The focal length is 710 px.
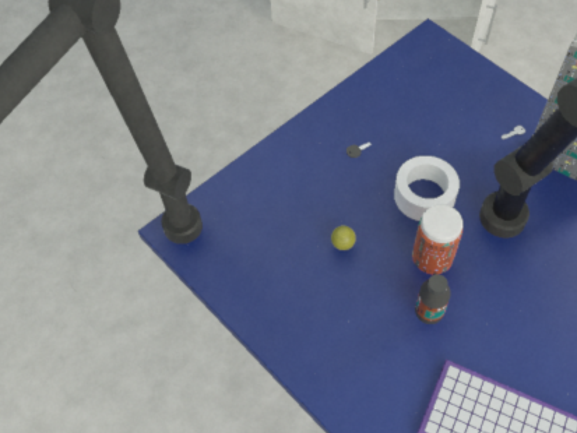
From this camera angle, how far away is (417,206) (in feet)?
4.069

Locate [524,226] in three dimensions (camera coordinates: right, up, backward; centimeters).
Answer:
(42.0, -1.9, -124.7)

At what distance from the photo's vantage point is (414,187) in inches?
51.75

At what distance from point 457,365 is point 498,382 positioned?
67mm

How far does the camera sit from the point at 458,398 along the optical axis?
1090 millimetres

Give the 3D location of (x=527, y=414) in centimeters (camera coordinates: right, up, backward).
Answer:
(36.4, -30.1, -107.6)

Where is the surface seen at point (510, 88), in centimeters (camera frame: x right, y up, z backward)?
(45.5, 26.2, -143.2)

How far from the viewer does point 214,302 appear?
1211mm

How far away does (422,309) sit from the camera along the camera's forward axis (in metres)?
1.142

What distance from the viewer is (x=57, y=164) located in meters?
2.491

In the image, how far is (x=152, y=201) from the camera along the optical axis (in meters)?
2.395

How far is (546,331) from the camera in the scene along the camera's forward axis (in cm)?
115.8

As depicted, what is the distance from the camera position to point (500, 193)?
46.83 inches
